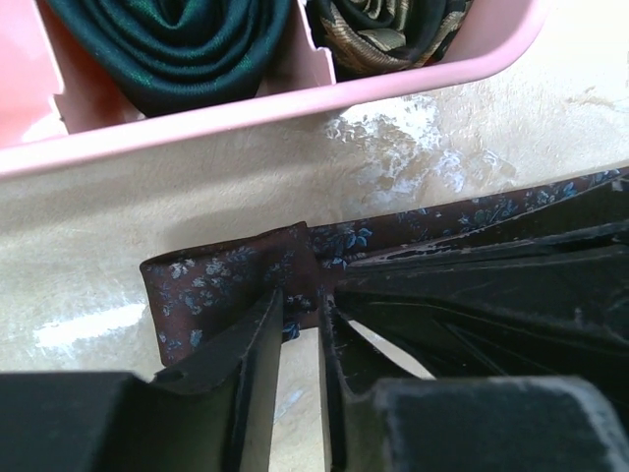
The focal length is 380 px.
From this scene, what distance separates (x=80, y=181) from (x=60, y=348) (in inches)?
2.69

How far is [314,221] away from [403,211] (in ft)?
0.143

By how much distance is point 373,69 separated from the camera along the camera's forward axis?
0.349 feet

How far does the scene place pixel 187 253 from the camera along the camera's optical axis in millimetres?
135

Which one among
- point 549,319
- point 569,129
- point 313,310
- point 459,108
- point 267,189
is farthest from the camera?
point 569,129

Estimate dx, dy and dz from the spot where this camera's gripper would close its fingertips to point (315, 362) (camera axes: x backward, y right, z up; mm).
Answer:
(-38, 6, -36)

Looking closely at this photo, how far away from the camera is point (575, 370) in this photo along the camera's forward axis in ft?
0.243

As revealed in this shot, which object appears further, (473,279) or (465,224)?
(465,224)

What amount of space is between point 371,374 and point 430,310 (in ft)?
0.076

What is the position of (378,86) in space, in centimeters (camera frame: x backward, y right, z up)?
(-8.8, 1.3, 3.5)

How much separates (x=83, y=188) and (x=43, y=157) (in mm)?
87

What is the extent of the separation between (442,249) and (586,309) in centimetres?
3.8

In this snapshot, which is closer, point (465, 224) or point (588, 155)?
point (465, 224)

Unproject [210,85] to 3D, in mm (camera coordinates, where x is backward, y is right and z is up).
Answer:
(-87, -25, 35)

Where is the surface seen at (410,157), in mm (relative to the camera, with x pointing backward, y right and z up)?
(-185, 43, 39)

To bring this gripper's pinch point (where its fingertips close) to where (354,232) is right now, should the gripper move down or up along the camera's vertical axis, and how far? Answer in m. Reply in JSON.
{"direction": "up", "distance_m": 0.027}

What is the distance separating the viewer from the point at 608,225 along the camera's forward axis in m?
0.066

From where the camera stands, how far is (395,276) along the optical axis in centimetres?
9.8

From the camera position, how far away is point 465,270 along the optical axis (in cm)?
8.3

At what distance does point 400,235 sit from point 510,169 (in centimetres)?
7.4

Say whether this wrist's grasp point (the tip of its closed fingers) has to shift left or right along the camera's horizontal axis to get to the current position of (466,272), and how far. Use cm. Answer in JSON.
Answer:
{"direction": "right", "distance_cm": 3.9}

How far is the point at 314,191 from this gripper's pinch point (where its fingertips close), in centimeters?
5.3

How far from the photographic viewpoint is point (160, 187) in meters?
0.156

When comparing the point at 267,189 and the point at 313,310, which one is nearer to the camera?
the point at 313,310

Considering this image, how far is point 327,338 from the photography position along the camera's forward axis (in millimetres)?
100

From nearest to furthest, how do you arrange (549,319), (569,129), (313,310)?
(549,319), (313,310), (569,129)

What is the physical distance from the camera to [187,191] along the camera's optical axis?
0.159 m
